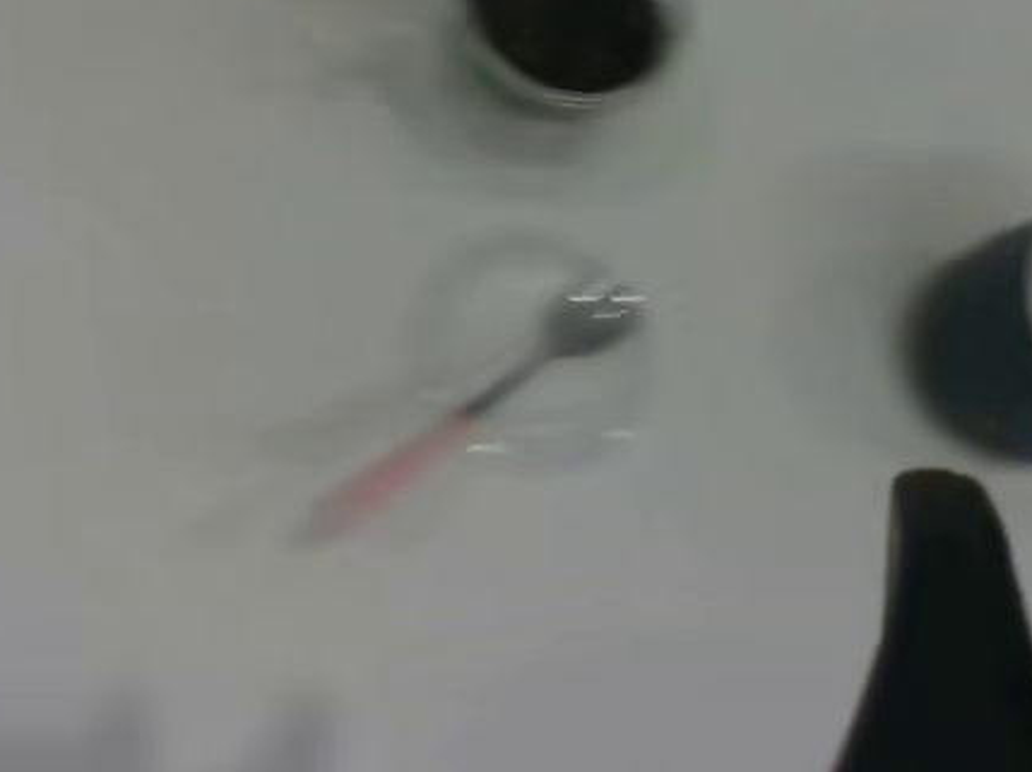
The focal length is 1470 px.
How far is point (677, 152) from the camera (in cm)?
60.3
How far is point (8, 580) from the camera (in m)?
0.46
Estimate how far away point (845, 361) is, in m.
0.59
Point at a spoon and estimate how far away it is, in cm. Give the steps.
Position in the image: (583, 323)
Endpoints: (311, 513), (630, 289)
Size in pixels = √((630 - 311)² + (513 - 289)²) = 390 px
True size ≈ 14.4 cm
Distance = focal length · true size / size in pixels = 1470 · 14.4 / 390 = 54.3 cm
